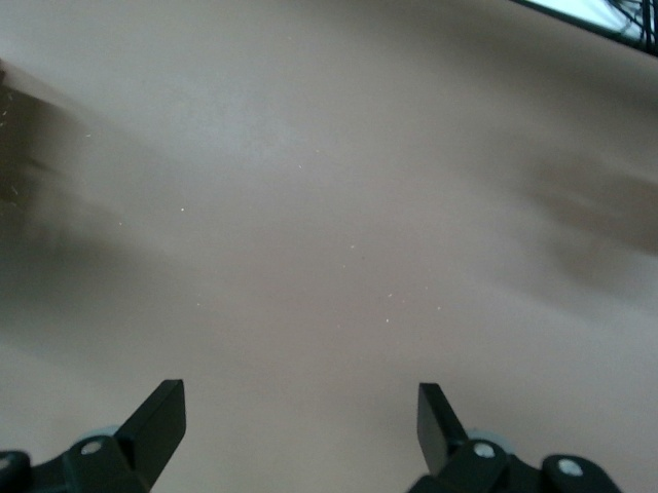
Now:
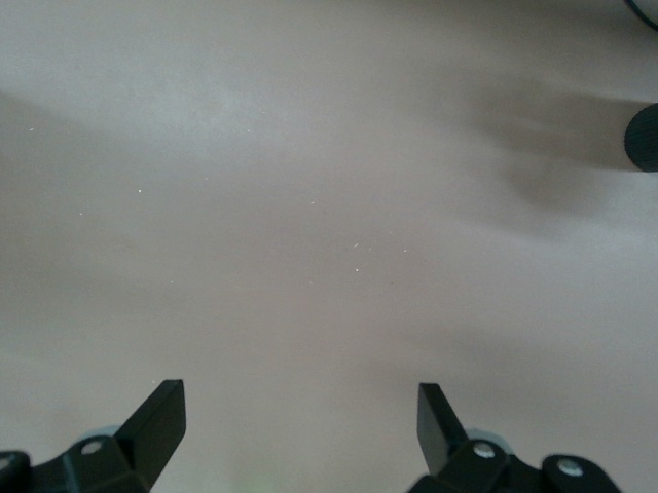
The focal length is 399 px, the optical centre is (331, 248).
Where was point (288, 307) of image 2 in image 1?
[311, 347]
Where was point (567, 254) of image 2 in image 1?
[603, 335]
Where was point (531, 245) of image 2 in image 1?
[567, 321]
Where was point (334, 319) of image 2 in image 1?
[356, 367]
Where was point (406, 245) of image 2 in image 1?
[440, 303]
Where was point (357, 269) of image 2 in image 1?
[387, 319]
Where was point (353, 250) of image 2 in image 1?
[386, 299]
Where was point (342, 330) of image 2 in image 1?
[363, 378]
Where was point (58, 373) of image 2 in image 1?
[69, 378]
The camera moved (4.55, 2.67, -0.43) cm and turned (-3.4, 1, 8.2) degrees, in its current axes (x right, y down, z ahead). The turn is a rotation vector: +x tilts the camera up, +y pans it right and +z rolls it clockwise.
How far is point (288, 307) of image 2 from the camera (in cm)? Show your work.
In image 1: (311, 347)
Lens distortion: small
Corrected for the turn = (311, 347) rotated by (3.4, -1, -8.2) degrees = (317, 325)
Parallax in x = 317 − 288 = 29 px
Pixels from centre = 317 − 331 = -14 px
Depth = (focal length × move right − pixels from centre × move ahead) / parallax = (399 × 4.55 − (-14) × (-0.43)) / 29 = (1815.45 − 6.02) / 29 = 1809.43 / 29 = 62.4 cm
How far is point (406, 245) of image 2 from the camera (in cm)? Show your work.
In image 1: (440, 303)
Lens distortion: small
Corrected for the turn = (440, 303) rotated by (3.4, -1, -8.2) degrees = (437, 264)
Parallax in x = 437 − 406 = 31 px
Pixels from centre = 437 − 331 = 106 px
Depth = (focal length × move right − pixels from centre × move ahead) / parallax = (399 × 4.55 − 106 × (-0.43)) / 31 = (1815.45 − (-45.58)) / 31 = 1861.03 / 31 = 60.0 cm
